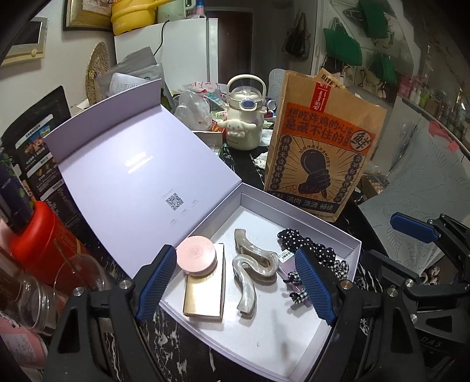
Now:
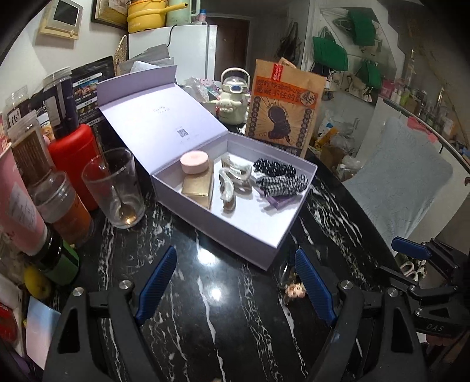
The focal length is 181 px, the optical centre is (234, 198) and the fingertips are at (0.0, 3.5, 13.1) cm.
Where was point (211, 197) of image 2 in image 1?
[222, 300]
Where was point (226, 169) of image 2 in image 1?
[242, 259]
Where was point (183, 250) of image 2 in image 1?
[196, 367]
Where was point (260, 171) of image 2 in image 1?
[288, 250]
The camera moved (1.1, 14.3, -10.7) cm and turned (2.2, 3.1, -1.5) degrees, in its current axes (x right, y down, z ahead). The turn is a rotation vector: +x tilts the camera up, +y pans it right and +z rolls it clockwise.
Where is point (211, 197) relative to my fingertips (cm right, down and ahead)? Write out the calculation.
In image 1: (222, 300)
Lens distortion: too large to triangulate
Estimated depth ≈ 30.7 cm
Right of the camera ≈ -4.0 cm
Down from the camera ≈ -0.3 cm
Offset = (right, down, depth) - fingertips = (-4.0, -0.3, 30.7) - (0.0, 3.5, 13.1) = (-4.0, -3.8, 17.6) cm
If I closed now, would that point be between the fingertips? no
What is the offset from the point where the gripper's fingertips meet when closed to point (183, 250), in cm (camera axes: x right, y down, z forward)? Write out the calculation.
In image 1: (196, 367)
Lens distortion: too large to triangulate
Estimated depth ≈ 24.7 cm
Right of the camera ≈ -7.3 cm
Down from the camera ≈ 7.5 cm
Offset = (right, down, depth) - fingertips = (-7.3, 7.5, 24.7) - (0.0, 3.5, 13.1) = (-7.3, 4.0, 11.6) cm
If I closed now, would that point be between the fingertips? no
